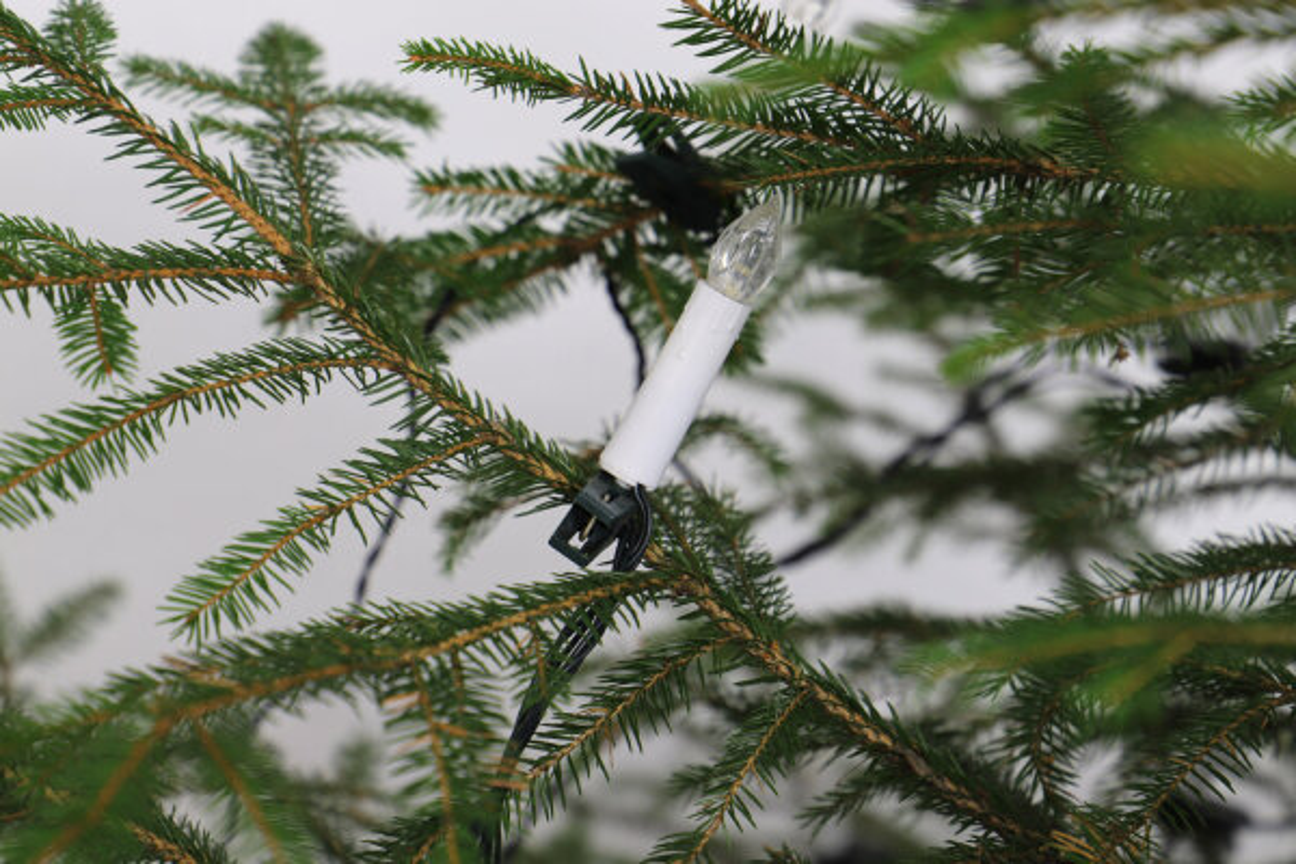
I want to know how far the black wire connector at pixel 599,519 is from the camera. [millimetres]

487 millimetres.

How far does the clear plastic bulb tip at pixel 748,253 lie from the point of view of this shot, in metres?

0.532 metres.

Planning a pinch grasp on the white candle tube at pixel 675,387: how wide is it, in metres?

0.021 metres.

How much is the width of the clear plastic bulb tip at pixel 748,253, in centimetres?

2.2 centimetres.

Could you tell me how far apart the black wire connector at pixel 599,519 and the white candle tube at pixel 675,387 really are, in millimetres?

55 millimetres.

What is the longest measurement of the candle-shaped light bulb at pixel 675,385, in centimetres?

14.3 centimetres.

